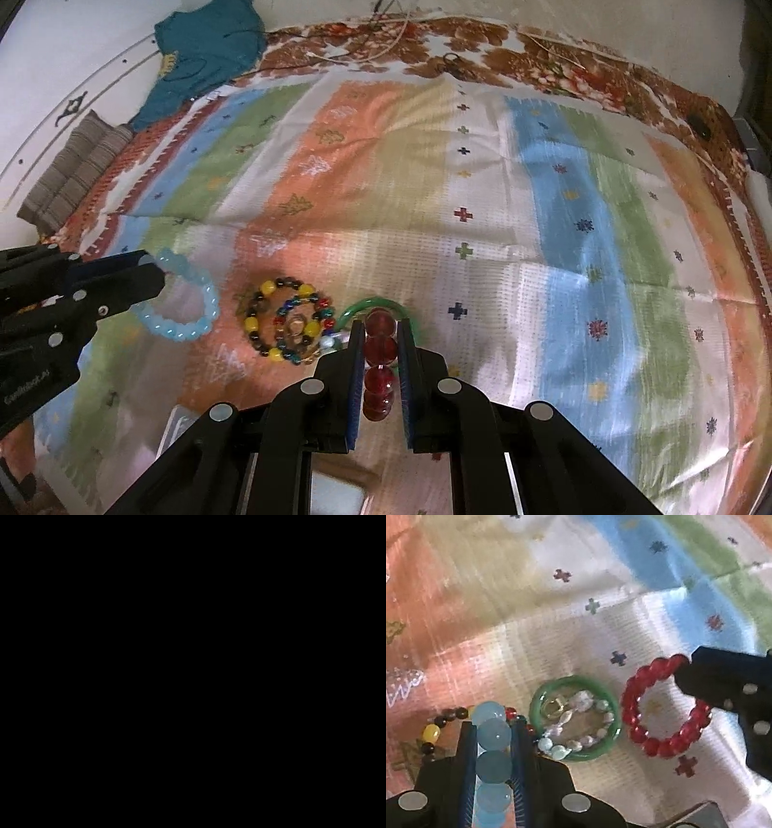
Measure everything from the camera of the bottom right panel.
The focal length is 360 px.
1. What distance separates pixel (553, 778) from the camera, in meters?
0.093
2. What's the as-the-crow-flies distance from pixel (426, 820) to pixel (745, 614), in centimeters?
43.8
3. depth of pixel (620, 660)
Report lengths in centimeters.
33.5
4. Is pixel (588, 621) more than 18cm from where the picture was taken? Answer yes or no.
yes
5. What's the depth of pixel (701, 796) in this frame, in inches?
11.0
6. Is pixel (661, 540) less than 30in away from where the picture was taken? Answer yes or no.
yes
